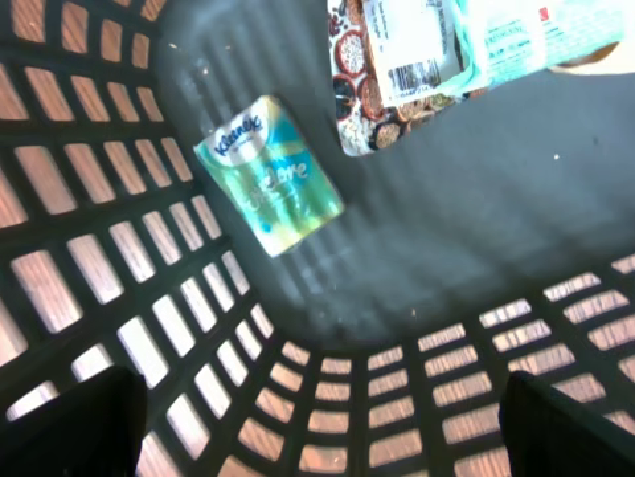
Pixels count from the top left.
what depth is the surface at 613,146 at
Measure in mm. I'd say 230 mm.
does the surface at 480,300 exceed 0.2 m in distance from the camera yes
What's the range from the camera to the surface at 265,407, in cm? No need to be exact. Somewhere near 20 cm.
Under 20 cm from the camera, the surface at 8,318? yes
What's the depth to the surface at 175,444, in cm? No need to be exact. Maybe 15 cm.
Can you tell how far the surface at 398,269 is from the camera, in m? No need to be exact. About 0.26 m.
